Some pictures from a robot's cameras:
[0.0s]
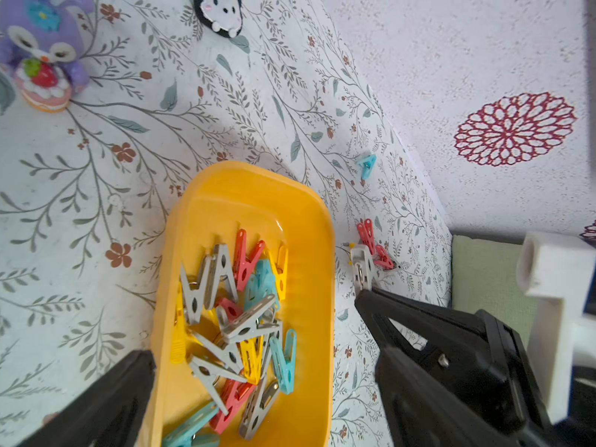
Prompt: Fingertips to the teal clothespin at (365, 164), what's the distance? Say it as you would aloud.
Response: forty-one centimetres

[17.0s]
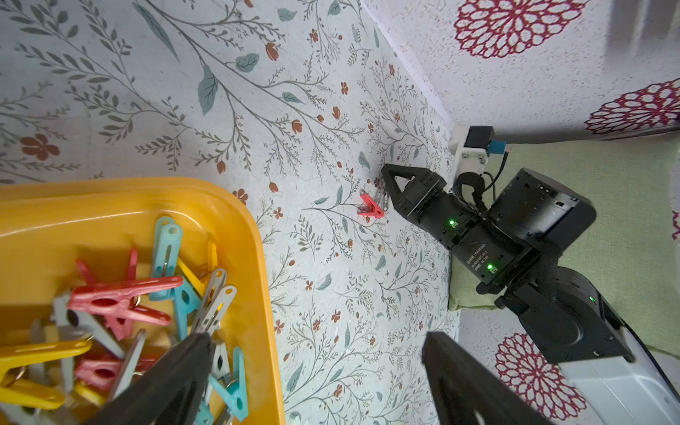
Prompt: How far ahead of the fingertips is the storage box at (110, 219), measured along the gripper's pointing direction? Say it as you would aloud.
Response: eight centimetres

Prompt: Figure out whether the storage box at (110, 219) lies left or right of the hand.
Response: left

